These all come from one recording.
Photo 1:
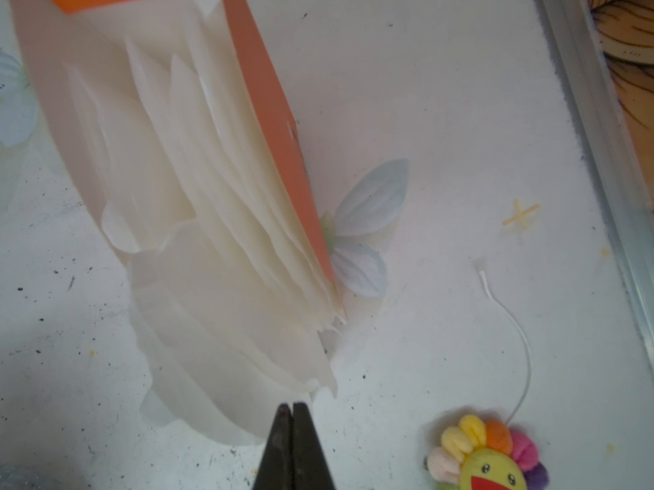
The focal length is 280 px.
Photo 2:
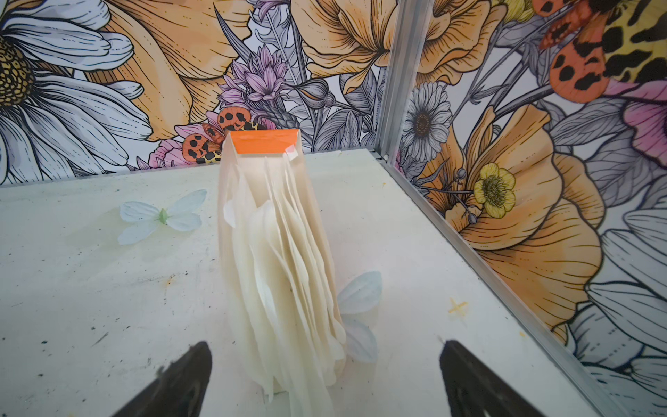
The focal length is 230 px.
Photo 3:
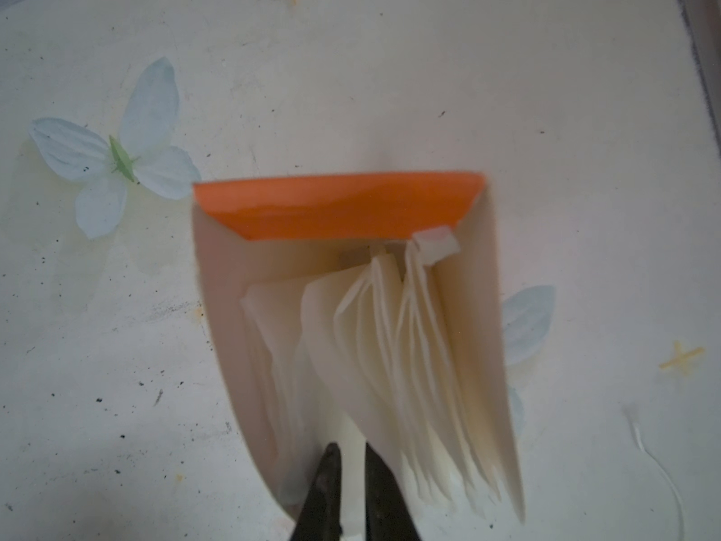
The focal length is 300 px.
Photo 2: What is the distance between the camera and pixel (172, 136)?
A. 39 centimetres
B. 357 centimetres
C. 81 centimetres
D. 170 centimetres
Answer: A
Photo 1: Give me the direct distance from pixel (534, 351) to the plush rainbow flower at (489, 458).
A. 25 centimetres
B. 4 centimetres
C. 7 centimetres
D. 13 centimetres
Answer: C
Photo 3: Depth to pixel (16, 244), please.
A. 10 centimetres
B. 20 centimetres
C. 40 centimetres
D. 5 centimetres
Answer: B
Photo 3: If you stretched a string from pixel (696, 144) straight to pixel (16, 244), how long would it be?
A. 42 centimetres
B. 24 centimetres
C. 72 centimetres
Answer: A
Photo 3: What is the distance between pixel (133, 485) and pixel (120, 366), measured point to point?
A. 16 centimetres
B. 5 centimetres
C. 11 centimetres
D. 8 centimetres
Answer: D
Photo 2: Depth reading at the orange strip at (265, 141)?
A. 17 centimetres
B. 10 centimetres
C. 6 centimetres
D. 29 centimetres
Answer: A
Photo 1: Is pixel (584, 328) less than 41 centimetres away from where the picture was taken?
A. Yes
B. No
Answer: A
